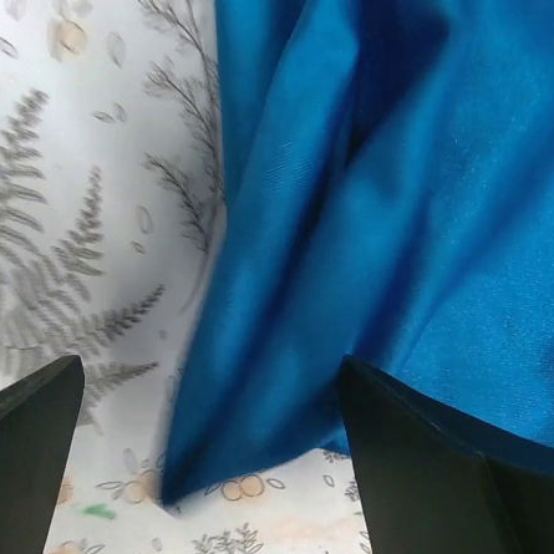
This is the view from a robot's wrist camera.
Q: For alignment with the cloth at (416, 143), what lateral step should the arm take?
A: right 0.055 m
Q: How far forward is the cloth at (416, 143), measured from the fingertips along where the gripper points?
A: 0.035 m
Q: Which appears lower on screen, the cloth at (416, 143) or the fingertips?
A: the fingertips
